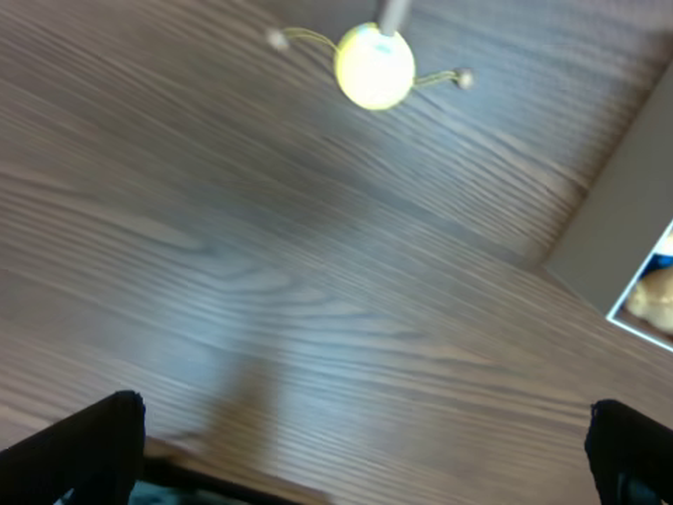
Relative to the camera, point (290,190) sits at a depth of 0.328 m.
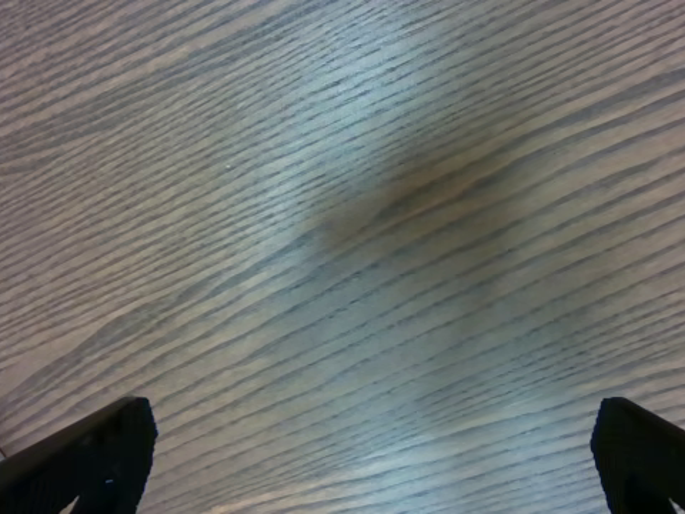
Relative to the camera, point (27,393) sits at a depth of 0.257 m.
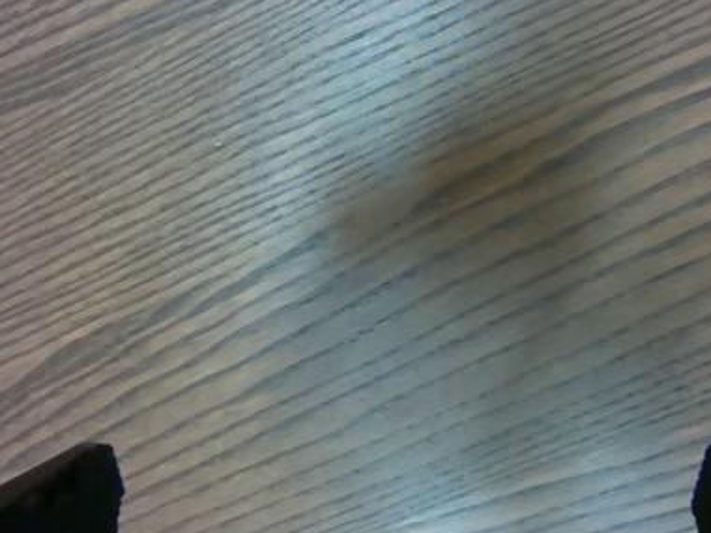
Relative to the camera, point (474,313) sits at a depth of 0.215 m.
